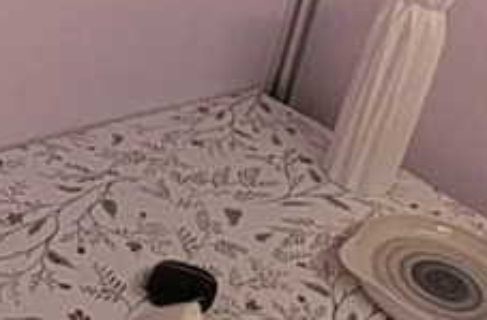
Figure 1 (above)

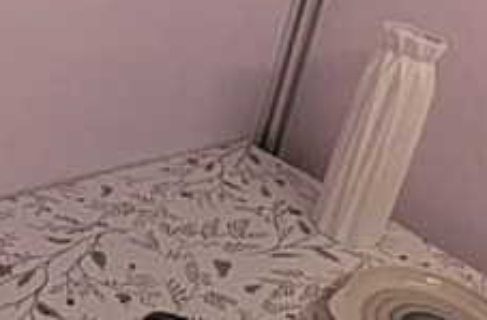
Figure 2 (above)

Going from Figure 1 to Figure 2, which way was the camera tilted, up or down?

up

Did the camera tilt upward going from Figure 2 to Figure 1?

no

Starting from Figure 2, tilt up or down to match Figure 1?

down

